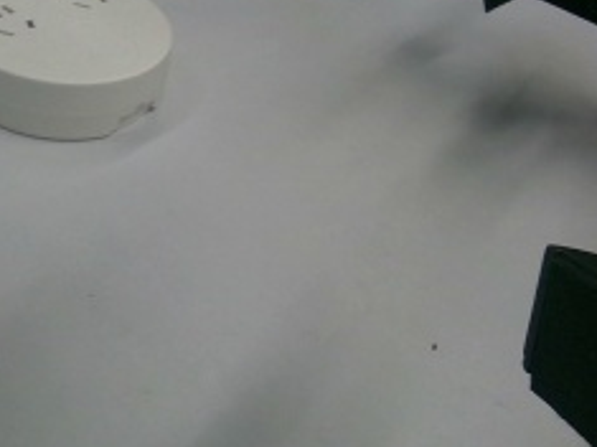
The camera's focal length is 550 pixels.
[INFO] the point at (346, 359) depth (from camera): 8.1 inches
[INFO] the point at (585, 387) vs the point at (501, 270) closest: The point at (585, 387)
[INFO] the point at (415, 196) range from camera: 11.2 inches
